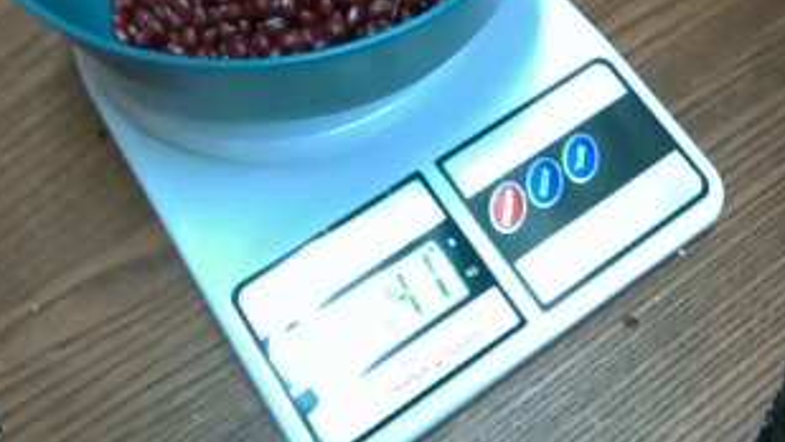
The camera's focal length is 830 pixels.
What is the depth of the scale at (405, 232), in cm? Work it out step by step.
Actual size ≈ 15.1 cm
Edge pixels: (196, 279), (602, 36)
Apparent size = √((602 − 196)² + (279 − 36)²) = 473 px
Distance from the camera = focal length × actual size / apparent size = 830 × 15.1 / 473 = 26.5 cm
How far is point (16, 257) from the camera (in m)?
0.270
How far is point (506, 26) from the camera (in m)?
0.279
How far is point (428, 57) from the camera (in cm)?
21.1
